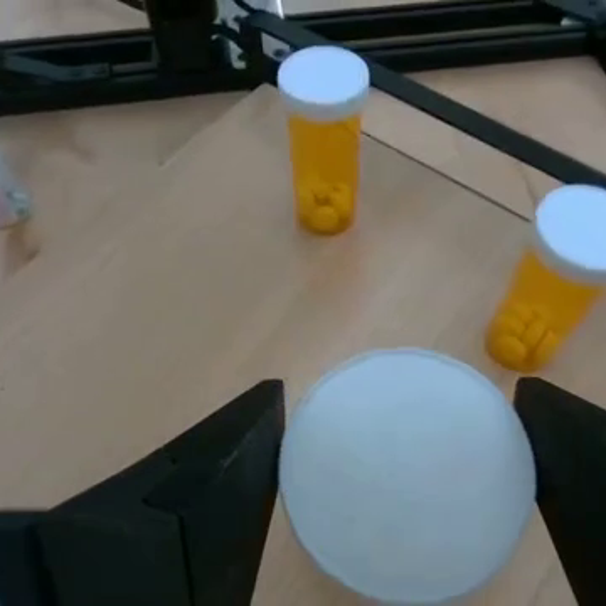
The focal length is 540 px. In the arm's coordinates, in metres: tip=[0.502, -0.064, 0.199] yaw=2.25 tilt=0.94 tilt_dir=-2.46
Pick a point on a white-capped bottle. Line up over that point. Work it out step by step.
White-capped bottle: at (409, 445)
Going straight down, the gripper lands at: (397, 398)
Error right in the image ≈ 0.000 m
Error up in the image ≈ -0.014 m
Image right, in the arm's axes = (cos(yaw), sin(yaw)) = (cos(2.25), sin(2.25)) = (-0.628, 0.778)
Image up, in the arm's axes = (-sin(yaw), cos(yaw)) = (-0.778, -0.628)
Move = error right × image right + error up × image up = 0.000 × (-0.628, 0.778) + (-0.014) × (-0.778, -0.628) = (0.011, 0.009) m
New position = tip + move = (0.502, -0.064) + (0.011, 0.009) = (0.513, -0.055) m
Length of the move = √(0.011² + 0.009²) = 0.014 m
Lined up before moving (within 0.02 m)? 0.014 < 0.02, so yes
